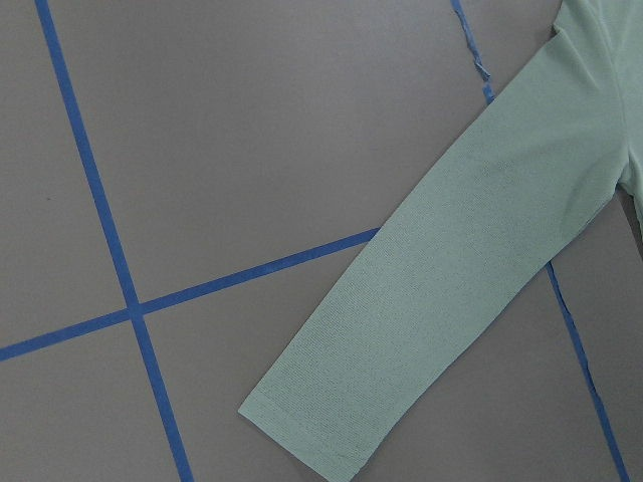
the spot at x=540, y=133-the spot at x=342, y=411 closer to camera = The spot at x=342, y=411
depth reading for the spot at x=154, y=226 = 16 inches
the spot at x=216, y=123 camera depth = 17 inches
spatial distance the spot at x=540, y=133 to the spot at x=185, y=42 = 15 inches
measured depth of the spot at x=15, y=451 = 14 inches
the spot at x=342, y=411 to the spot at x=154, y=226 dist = 9 inches
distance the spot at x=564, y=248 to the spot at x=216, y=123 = 15 inches
